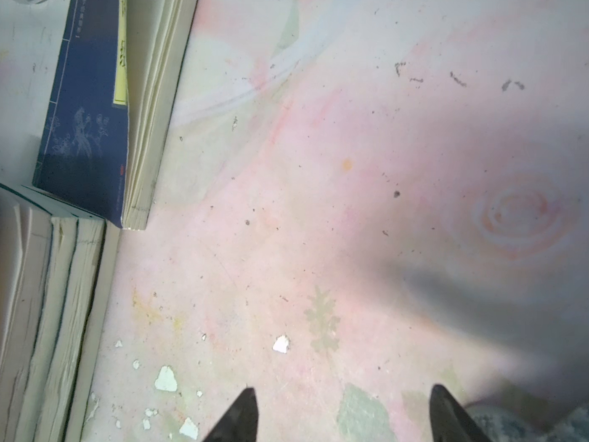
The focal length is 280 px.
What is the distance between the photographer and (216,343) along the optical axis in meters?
0.19

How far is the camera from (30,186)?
0.31 metres

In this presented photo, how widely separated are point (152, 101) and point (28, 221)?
0.10 metres

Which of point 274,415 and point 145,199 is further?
point 145,199

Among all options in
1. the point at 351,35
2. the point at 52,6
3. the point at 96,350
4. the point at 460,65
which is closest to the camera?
the point at 460,65

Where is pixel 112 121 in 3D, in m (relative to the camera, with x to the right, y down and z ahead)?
(-0.132, -0.068, 0.234)

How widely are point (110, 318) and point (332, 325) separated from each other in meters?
0.19

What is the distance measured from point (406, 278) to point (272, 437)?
0.12 m

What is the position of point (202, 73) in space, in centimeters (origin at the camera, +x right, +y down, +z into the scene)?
(-6.3, -9.8, 21.6)

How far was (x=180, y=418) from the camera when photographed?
0.20m

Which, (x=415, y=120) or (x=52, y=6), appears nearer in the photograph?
(x=415, y=120)

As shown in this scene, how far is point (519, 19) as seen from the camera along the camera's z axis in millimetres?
123

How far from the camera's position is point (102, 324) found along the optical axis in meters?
0.25

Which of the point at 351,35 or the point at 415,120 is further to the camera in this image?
the point at 351,35

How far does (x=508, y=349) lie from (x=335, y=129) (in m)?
0.14

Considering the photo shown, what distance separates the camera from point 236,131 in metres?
0.20

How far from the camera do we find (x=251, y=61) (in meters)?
0.20

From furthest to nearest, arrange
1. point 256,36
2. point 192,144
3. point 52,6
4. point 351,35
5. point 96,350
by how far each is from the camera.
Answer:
point 52,6 → point 96,350 → point 192,144 → point 256,36 → point 351,35

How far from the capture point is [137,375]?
22.7cm

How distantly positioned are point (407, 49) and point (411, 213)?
0.08m

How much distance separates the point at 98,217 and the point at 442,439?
250mm

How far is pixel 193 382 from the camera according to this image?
0.20 meters

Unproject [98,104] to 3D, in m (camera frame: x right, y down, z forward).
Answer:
(-0.148, -0.083, 0.243)
